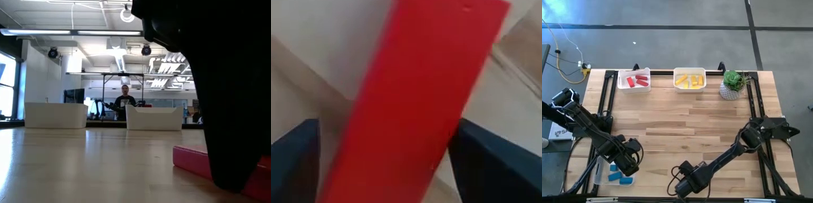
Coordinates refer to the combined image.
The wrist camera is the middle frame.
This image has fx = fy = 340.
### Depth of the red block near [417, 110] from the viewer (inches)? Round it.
4

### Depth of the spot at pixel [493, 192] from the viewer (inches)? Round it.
3

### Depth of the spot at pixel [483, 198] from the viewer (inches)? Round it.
3

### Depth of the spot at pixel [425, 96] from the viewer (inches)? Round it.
4

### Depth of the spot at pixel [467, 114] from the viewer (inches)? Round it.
5

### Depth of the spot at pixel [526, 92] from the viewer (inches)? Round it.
5

